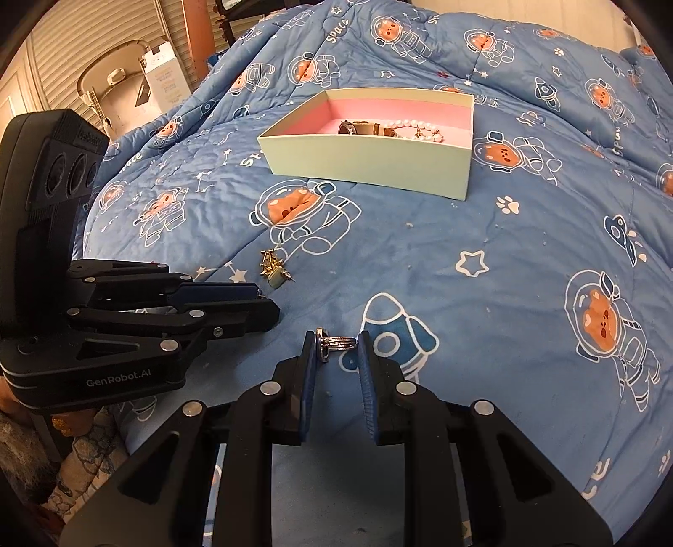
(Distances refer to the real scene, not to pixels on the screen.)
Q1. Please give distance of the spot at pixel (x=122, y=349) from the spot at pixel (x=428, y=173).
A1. About 21.4cm, straight-line.

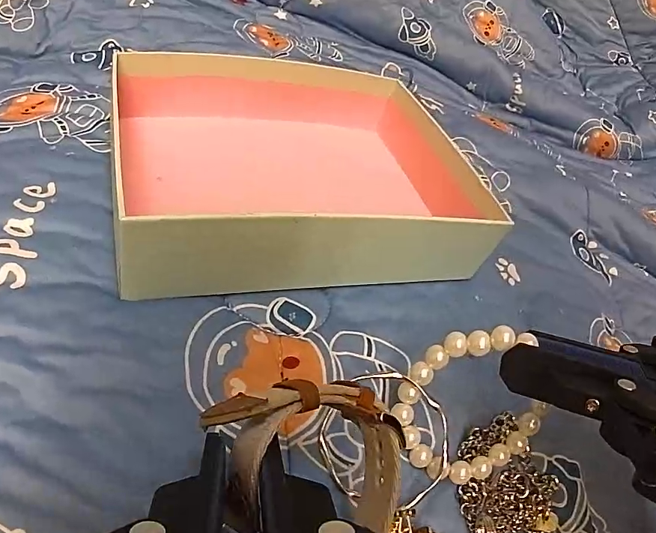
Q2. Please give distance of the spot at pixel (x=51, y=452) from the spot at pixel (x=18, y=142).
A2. About 19.4cm, straight-line.

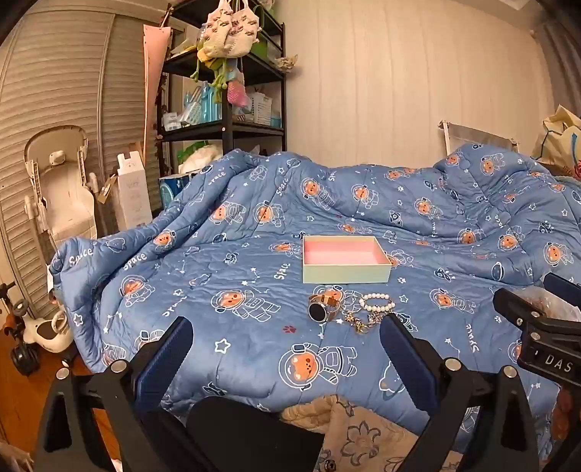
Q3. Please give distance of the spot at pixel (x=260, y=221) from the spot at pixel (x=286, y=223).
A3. About 8.7cm, straight-line.

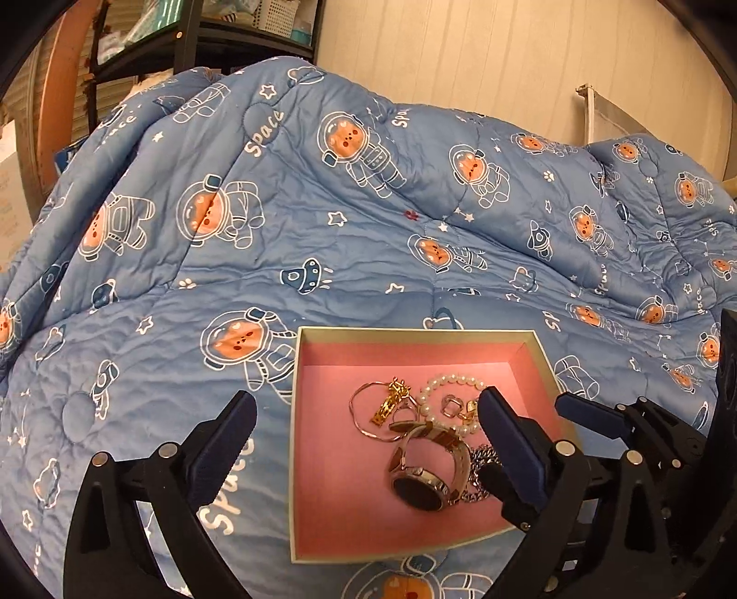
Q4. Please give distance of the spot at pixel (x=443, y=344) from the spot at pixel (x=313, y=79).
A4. About 36.0cm, straight-line.

